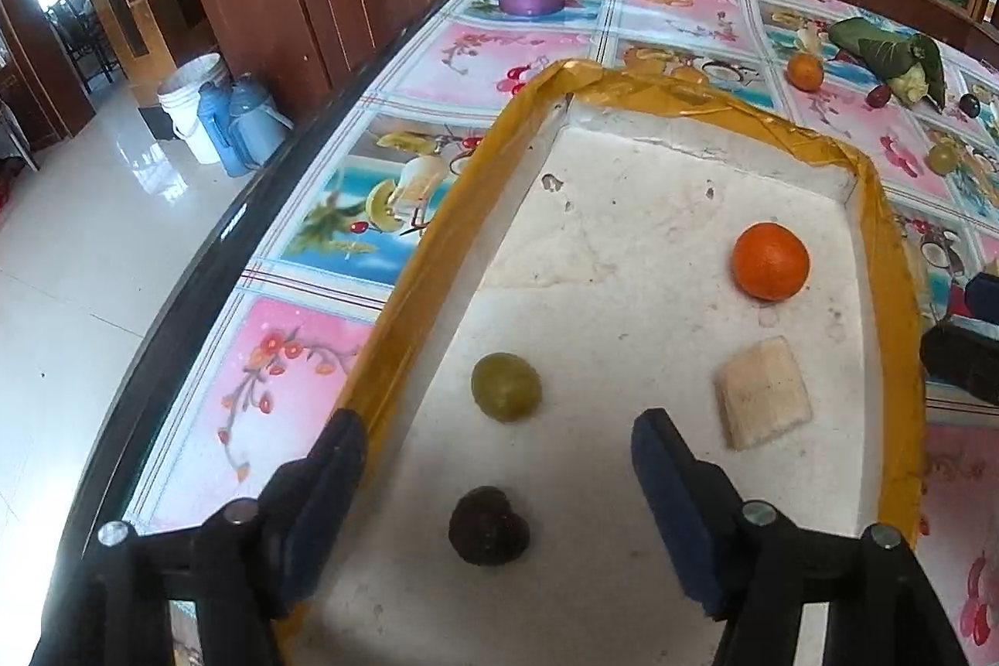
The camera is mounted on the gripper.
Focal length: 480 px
If a robot misplaced the beige chunk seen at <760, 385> onto the dark fruit seen at <485, 528>'s location, which direction in the image fixes it, left or right?
a. right
b. left
Answer: a. right
If the beige chunk rolls and bumps the dark fruit seen at <485, 528>, does the dark fruit seen at <485, 528> get pushed right or left as the camera sees it?
a. left
b. right
Answer: a. left
